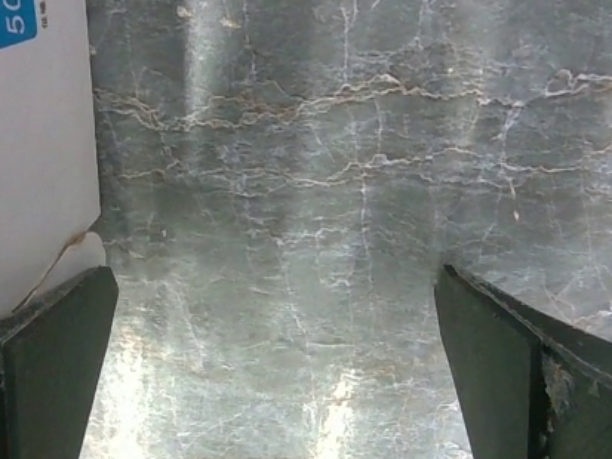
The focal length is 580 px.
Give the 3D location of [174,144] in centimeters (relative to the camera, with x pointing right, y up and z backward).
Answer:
(-3.3, 2.2, -14.4)

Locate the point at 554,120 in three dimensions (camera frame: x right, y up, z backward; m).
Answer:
(0.057, 0.025, -0.133)

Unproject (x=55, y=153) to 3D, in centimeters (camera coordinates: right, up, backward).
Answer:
(-5.5, 1.7, -12.4)

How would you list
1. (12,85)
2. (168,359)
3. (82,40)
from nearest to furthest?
(12,85)
(82,40)
(168,359)

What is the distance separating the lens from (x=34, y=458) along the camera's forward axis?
10.3 centimetres

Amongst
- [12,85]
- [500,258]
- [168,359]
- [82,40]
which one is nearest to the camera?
[12,85]

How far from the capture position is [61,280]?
0.134m

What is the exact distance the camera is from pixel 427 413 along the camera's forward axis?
176mm

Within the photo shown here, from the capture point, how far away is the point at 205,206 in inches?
5.96

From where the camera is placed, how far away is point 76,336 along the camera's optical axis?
0.124 meters

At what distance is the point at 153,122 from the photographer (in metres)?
0.142

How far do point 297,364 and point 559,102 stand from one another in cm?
10.0

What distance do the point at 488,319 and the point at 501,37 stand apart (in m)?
0.061

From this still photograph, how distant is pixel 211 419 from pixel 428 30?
0.436ft

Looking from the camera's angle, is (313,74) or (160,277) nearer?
(313,74)

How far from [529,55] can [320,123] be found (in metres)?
0.049

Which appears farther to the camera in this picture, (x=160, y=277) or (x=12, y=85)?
(x=160, y=277)

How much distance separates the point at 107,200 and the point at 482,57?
10.0 cm

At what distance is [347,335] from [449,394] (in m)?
0.036

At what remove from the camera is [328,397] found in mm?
177

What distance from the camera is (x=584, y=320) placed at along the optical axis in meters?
0.157

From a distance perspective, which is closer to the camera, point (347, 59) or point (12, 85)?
point (12, 85)

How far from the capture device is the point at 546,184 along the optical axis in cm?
14.0
